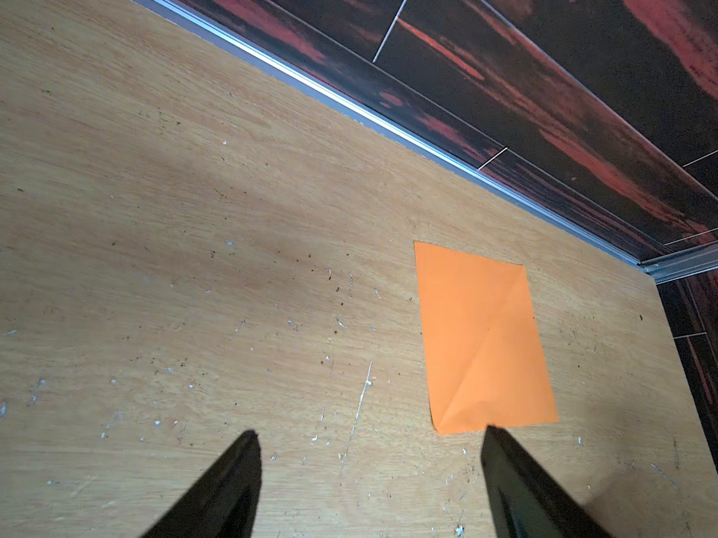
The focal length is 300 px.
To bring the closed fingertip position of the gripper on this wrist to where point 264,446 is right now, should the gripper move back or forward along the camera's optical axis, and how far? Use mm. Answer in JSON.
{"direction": "forward", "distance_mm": 125}

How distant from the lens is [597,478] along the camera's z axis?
35.0 cm

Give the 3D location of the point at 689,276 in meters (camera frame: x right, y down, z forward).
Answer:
(0.676, 0.014, 0.594)

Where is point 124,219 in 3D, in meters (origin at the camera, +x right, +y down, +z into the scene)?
(-0.177, -0.035, 0.234)

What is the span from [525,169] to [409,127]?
0.654 ft

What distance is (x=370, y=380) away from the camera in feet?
0.889

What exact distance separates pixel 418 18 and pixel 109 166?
31.6cm

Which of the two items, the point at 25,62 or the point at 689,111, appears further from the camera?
the point at 689,111

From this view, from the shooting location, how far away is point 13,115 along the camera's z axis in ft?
0.749

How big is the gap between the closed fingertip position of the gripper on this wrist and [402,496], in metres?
0.201

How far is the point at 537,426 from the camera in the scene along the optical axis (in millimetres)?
337

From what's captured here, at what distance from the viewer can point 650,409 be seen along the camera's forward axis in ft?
1.476

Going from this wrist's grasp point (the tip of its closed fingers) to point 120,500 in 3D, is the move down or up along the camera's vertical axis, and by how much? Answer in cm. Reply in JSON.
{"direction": "down", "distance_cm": 7.7}

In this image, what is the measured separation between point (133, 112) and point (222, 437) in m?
0.262

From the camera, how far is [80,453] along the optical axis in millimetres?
181

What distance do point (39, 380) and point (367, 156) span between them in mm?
334

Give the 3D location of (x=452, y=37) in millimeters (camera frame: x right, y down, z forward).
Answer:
(101, -234, 325)

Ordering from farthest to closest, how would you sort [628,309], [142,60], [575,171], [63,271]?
[628,309]
[575,171]
[142,60]
[63,271]

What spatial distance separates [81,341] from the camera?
19.9 centimetres

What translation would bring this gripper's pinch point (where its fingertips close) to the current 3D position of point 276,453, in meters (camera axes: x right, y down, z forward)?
(-0.063, 0.075, 0.126)

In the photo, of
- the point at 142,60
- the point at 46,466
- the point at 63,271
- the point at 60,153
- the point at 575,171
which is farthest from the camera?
the point at 575,171

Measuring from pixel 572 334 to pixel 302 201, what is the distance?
414 millimetres

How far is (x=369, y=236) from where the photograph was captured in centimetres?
32.8

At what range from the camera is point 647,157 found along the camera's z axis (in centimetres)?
41.9

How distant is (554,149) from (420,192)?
22.0 centimetres

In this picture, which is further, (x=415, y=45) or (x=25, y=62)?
(x=415, y=45)

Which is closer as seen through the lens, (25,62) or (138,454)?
(138,454)
